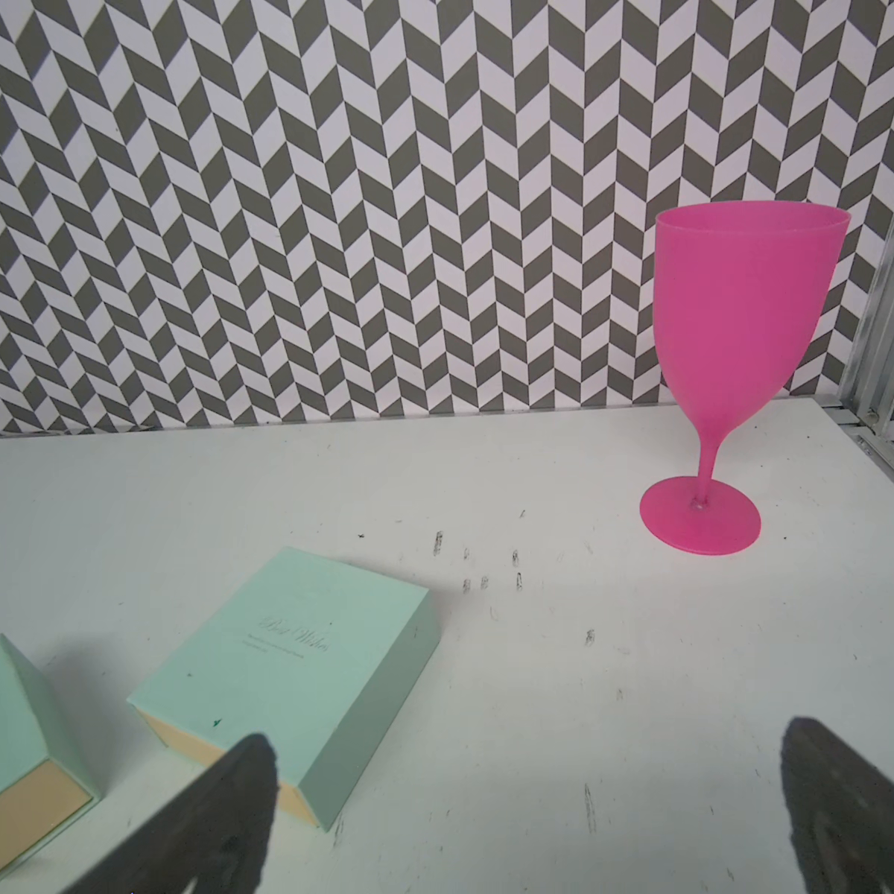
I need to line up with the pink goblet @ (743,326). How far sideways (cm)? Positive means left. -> -12.0
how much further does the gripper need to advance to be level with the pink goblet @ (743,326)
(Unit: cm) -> 17.5
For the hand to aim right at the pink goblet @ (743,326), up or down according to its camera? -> up
